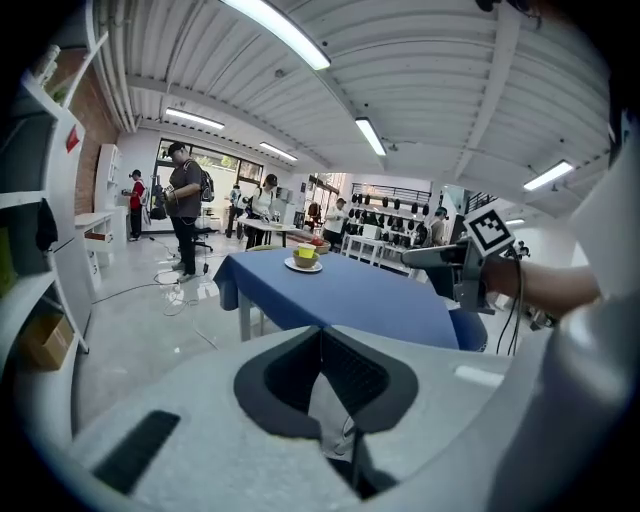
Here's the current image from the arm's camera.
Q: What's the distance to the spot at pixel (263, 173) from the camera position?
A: 4.82 meters
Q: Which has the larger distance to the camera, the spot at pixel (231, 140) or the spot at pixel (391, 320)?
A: the spot at pixel (231, 140)
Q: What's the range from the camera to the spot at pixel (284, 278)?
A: 0.47 meters
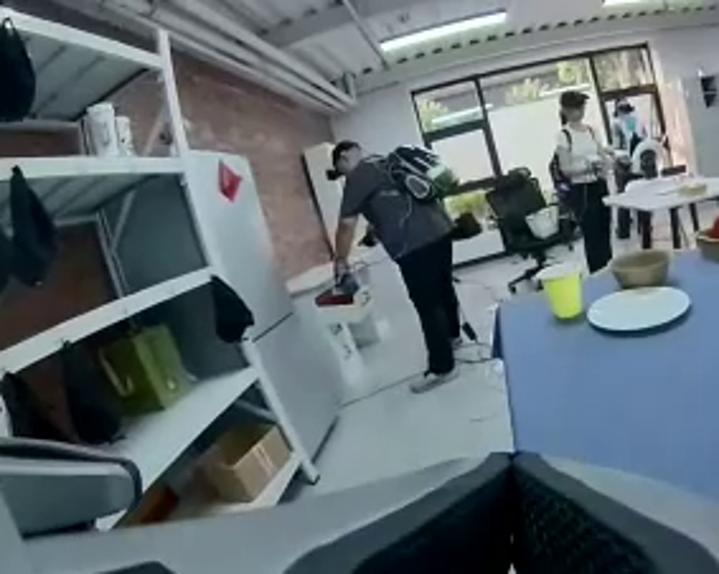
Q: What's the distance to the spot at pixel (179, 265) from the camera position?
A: 1.71 meters
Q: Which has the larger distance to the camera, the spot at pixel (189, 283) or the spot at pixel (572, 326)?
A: the spot at pixel (189, 283)
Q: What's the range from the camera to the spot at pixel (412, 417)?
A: 2.00 meters
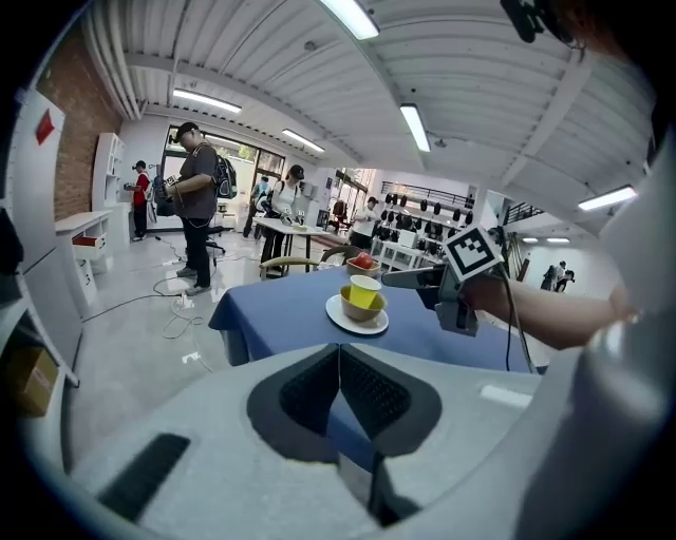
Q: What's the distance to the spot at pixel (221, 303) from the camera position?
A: 0.34 meters
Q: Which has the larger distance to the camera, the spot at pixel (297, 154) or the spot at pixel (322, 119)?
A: the spot at pixel (297, 154)
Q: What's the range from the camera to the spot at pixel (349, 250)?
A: 1.93 meters
